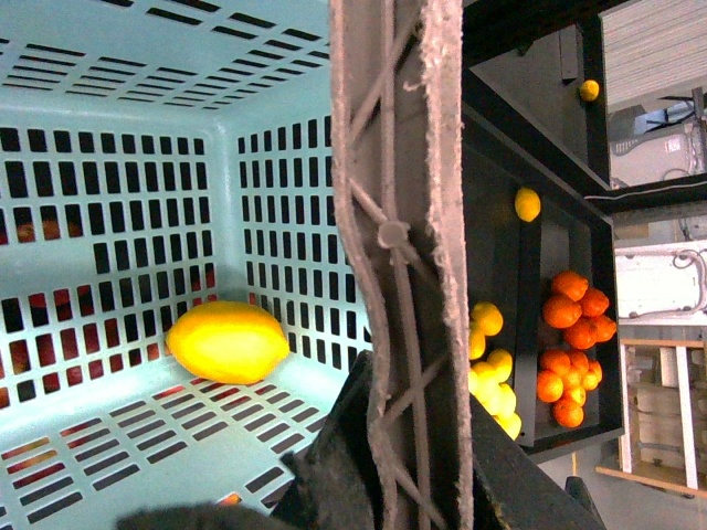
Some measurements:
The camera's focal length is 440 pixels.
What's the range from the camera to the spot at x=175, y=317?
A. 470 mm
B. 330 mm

B. 330 mm

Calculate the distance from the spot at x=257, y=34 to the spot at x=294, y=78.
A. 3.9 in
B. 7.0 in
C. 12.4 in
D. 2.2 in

D. 2.2 in

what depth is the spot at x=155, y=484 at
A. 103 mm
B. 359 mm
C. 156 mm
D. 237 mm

D. 237 mm

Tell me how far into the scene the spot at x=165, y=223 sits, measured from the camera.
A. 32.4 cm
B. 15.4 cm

A. 32.4 cm

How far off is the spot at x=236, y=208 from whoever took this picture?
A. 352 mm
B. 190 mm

A. 352 mm

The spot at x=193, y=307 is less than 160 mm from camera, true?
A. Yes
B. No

B. No

